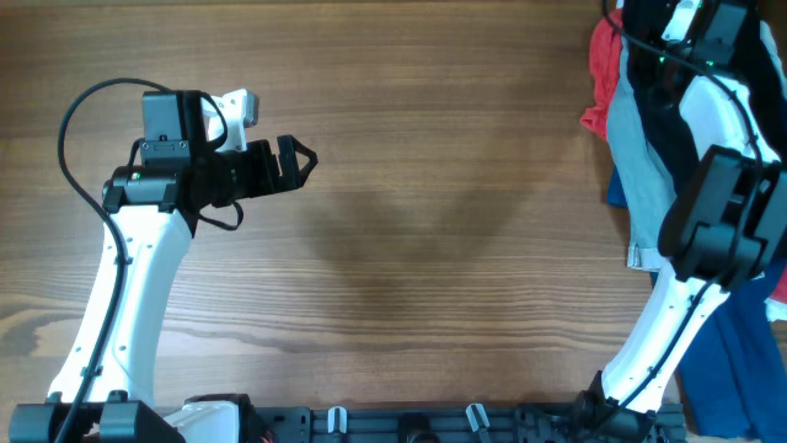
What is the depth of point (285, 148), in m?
0.681
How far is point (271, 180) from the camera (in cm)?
66.8
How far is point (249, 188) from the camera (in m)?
0.680
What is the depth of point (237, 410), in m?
0.681
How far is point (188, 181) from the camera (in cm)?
53.5
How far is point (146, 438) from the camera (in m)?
0.402
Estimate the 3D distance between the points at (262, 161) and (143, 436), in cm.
35.2
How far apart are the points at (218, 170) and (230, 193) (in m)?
0.036
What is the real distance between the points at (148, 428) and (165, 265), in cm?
14.5
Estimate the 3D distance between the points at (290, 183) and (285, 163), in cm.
2.6
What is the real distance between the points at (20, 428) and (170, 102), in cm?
31.7
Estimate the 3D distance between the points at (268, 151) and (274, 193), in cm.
5.0
